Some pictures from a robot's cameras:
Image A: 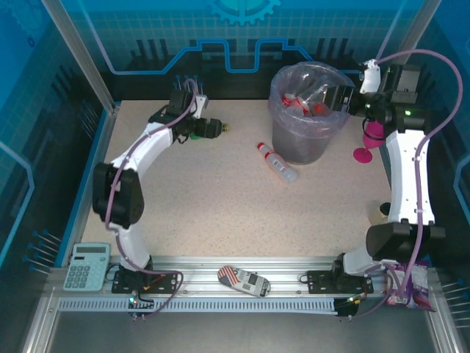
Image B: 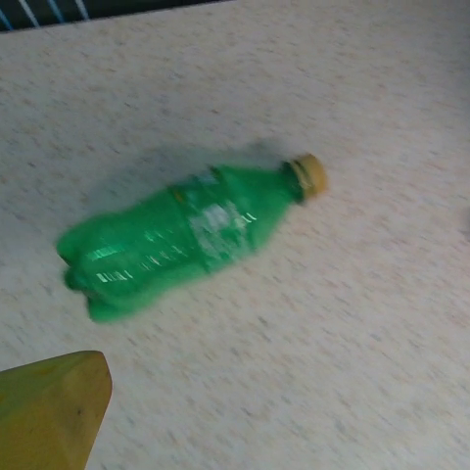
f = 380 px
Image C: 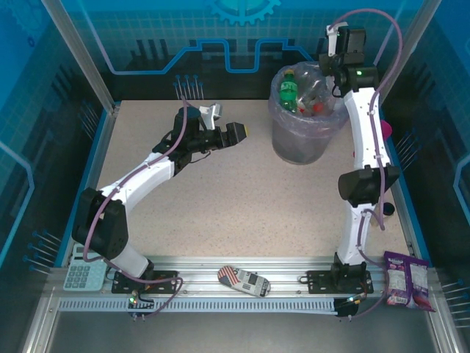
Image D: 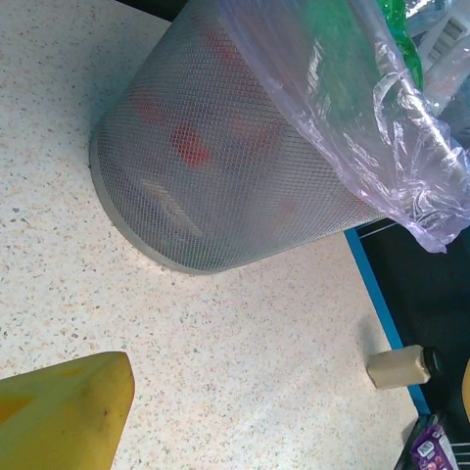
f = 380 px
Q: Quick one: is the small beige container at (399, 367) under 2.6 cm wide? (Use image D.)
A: No
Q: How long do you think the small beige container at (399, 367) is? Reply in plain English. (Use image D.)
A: Somewhere around 11.0 cm.
